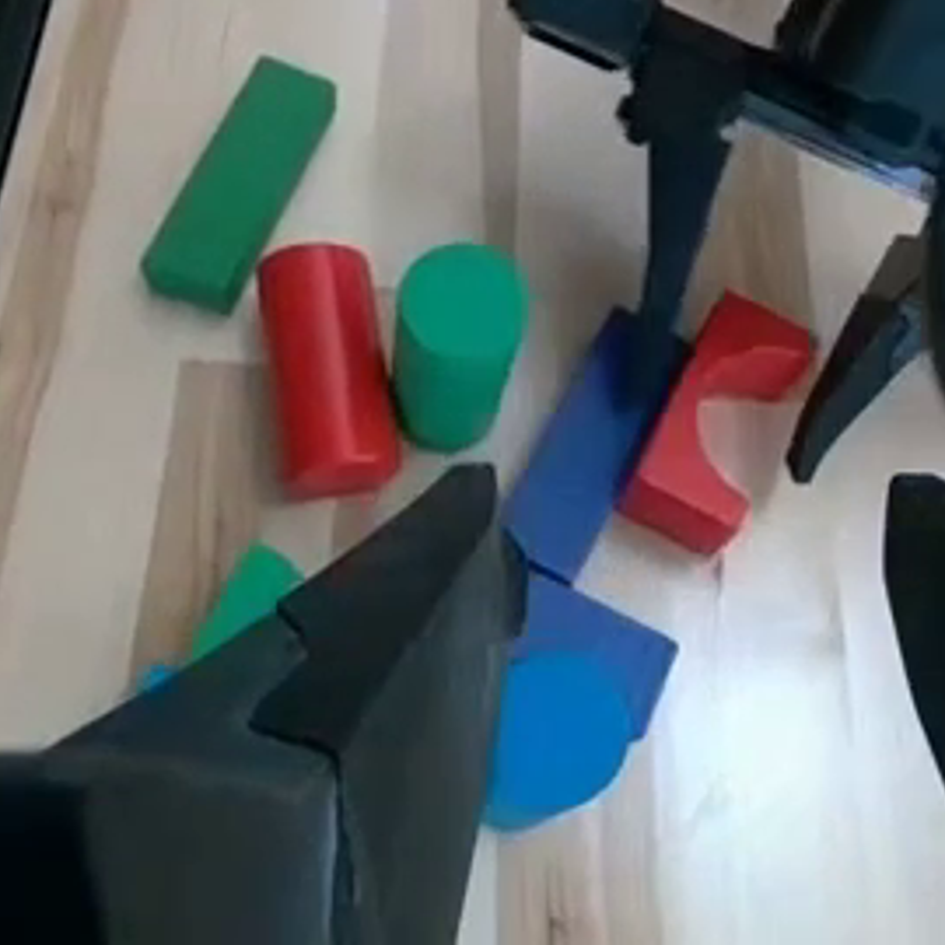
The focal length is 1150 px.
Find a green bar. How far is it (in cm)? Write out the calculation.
Pixel: (239, 183)
Endpoints: (196, 162), (286, 209)
Apparent span = √((286 - 196)² + (209 - 162)²) = 102 px
Actual span ≈ 2.7 cm
Depth = focal length × actual span / apparent span = 1150 × 2.7 / 102 = 30.4 cm
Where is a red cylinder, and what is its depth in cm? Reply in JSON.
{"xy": [323, 369], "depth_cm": 27.6}
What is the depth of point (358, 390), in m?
0.278
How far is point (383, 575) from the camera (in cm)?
8.0
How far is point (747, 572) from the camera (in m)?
0.303
